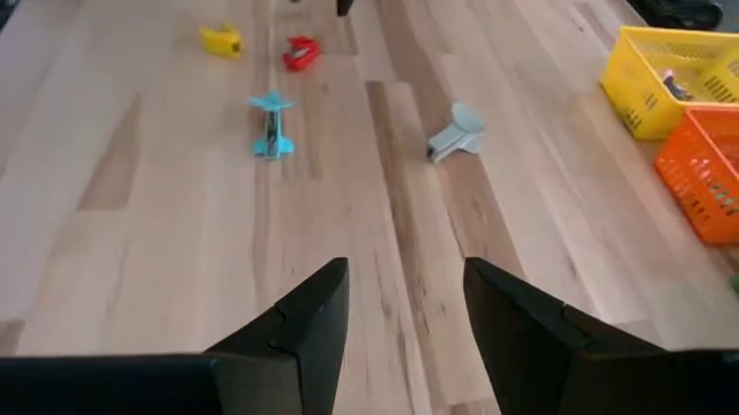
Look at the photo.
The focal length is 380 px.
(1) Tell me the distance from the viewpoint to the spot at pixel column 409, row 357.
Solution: 22.5 cm
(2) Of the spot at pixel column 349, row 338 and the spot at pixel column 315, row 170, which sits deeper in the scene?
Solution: the spot at pixel column 315, row 170
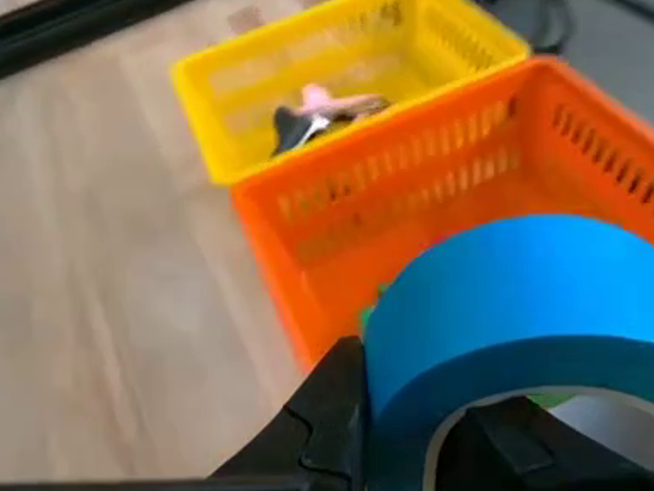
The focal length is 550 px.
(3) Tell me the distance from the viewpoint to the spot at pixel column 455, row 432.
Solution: 7.8 cm
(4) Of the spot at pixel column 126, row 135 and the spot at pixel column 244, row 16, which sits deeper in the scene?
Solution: the spot at pixel column 244, row 16
